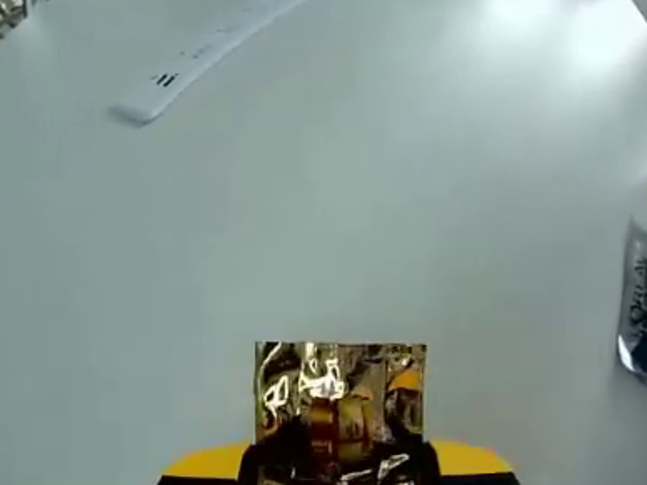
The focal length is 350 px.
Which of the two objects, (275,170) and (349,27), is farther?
(349,27)

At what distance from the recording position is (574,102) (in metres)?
0.252

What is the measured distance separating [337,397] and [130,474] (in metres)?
0.123

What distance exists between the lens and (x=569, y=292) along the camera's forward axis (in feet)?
0.569

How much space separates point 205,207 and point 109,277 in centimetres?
7.0

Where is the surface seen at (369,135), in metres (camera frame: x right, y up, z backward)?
(0.029, 0.068, -0.216)

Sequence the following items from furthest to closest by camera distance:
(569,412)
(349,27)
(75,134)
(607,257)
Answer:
(349,27), (75,134), (607,257), (569,412)

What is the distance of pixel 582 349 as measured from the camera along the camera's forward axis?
15.9 centimetres

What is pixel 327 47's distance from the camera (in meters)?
0.261

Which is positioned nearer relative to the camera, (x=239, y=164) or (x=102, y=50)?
(x=239, y=164)

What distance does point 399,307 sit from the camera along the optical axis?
170 mm

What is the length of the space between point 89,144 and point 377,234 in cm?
22.3

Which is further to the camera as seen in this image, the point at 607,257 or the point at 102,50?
the point at 102,50

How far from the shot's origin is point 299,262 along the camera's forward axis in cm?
17.9

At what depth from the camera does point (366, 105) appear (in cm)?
22.8

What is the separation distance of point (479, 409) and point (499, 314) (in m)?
0.051

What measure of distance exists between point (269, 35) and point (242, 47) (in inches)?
1.07

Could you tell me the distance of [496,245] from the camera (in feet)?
0.607

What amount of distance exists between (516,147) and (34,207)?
354 millimetres

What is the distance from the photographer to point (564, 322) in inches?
6.53

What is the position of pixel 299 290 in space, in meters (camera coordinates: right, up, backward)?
(-0.012, -0.024, -0.173)

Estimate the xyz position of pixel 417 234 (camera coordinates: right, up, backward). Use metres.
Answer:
(0.051, 0.005, -0.187)

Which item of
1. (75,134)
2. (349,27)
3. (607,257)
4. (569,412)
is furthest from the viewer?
(349,27)
